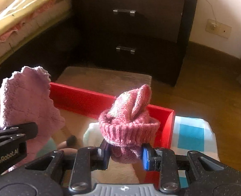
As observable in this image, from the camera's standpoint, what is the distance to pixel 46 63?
0.602 m

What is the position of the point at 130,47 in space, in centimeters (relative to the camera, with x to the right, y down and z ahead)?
(4.3, -22.9, 68.0)

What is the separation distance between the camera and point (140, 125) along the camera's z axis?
0.361 ft

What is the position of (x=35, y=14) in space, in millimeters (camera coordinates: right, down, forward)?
(-320, -316, 452)

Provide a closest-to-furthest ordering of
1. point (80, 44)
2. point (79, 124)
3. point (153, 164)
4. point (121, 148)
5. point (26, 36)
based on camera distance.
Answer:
point (153, 164)
point (121, 148)
point (79, 124)
point (26, 36)
point (80, 44)

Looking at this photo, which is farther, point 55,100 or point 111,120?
point 55,100

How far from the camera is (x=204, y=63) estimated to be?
3.037ft

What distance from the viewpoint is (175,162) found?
0.075m

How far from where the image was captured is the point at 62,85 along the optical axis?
0.929 feet

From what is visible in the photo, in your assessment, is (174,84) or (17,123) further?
(174,84)

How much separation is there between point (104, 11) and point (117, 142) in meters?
0.622

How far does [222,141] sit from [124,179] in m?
0.569

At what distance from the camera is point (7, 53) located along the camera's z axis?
39.6 cm

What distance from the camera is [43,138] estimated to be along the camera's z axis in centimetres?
17.6

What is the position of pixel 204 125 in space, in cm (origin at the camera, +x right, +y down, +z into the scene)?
(17.9, 5.7, 28.9)

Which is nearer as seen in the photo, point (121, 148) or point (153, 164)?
point (153, 164)

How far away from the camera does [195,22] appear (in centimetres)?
80.0

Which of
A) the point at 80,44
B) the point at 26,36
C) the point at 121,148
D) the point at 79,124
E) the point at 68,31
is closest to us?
the point at 121,148

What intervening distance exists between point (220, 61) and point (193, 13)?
60.0cm

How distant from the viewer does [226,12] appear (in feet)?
2.155

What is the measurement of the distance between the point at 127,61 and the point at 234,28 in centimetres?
73.5

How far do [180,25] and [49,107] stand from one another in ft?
1.775

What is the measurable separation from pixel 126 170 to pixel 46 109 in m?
0.132
